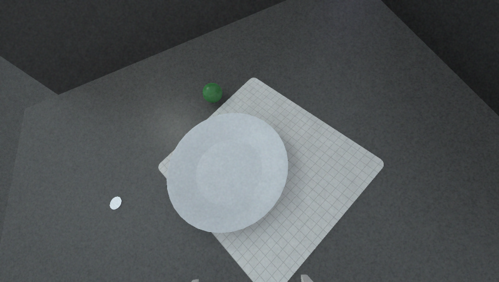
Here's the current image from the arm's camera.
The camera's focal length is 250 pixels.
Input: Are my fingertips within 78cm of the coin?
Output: yes
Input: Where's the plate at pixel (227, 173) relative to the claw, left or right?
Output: left
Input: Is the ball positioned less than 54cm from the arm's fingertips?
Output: yes
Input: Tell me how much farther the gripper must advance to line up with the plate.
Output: 27.7cm
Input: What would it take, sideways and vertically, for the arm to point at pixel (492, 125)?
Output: 37.8cm right, 9.1cm up
